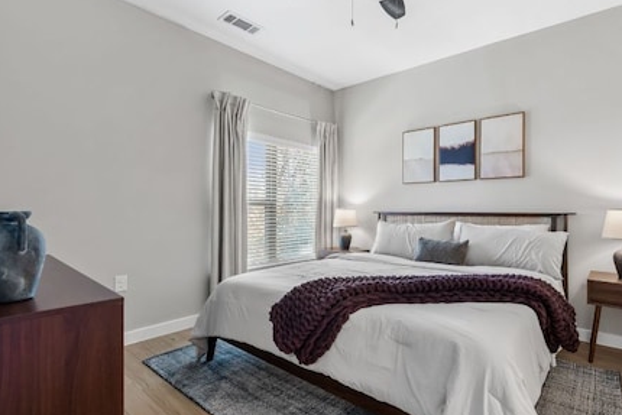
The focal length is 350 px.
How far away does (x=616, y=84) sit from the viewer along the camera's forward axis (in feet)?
8.15

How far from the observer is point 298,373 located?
195 cm

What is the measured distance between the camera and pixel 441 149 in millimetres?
3600

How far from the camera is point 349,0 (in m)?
2.79

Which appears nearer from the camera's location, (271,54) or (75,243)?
(75,243)

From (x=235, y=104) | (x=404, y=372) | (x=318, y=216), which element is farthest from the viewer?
(x=318, y=216)

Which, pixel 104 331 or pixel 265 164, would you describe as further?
pixel 265 164

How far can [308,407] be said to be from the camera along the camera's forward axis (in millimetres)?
1974

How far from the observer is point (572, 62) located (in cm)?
273

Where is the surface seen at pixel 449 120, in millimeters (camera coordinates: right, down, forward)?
(1509, -932, 3572)

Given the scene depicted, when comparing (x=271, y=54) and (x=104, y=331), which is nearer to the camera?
(x=104, y=331)

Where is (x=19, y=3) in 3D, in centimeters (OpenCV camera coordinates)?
(-188, -134, 273)

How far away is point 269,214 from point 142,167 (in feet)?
4.43

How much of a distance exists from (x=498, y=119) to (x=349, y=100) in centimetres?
205

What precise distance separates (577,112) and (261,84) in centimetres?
311

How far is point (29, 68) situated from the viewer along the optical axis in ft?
9.01

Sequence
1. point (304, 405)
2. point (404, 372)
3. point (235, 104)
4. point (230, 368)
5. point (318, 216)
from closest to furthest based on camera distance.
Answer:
point (404, 372), point (304, 405), point (230, 368), point (235, 104), point (318, 216)

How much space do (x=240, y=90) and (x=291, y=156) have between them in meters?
0.91

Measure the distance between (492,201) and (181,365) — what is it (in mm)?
3022

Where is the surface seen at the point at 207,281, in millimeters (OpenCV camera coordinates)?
(-968, 734, 3584)

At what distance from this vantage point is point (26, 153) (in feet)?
8.93

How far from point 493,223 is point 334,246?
6.84 ft

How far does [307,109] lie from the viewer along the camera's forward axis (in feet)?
14.6
